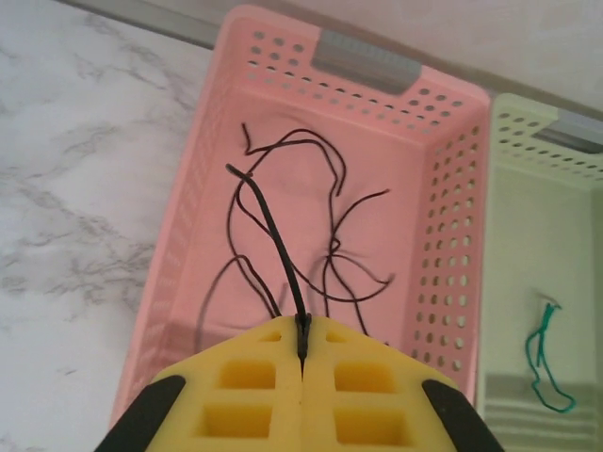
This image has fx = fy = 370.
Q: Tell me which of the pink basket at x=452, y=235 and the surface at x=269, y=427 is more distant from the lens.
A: The pink basket at x=452, y=235
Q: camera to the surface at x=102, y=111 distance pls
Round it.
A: 29 cm
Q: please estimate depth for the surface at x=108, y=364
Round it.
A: 26 cm
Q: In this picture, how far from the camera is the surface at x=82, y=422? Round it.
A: 25 cm
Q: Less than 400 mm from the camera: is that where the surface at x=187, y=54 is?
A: Yes
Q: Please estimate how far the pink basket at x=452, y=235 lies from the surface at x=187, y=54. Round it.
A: 27 cm
